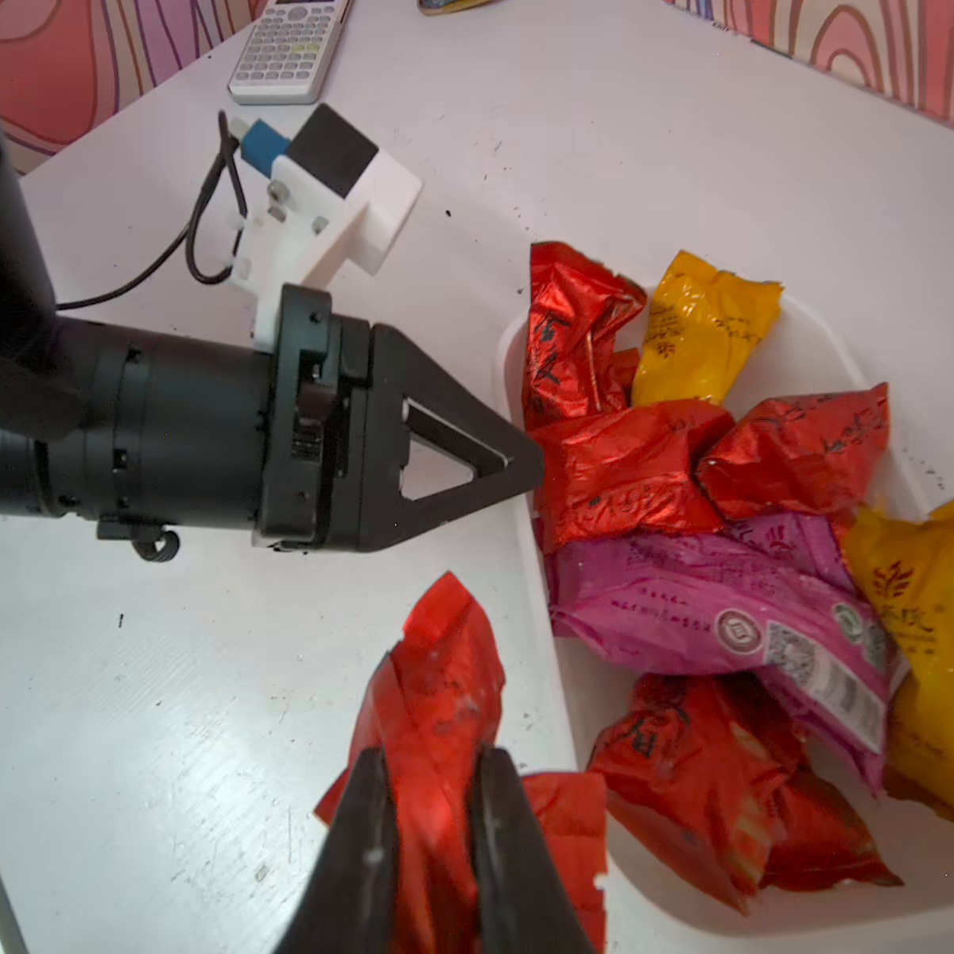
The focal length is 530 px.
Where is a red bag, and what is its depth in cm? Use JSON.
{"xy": [800, 451], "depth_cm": 20.6}
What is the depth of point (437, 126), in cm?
43.1
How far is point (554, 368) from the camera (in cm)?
25.2
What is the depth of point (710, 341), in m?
0.243
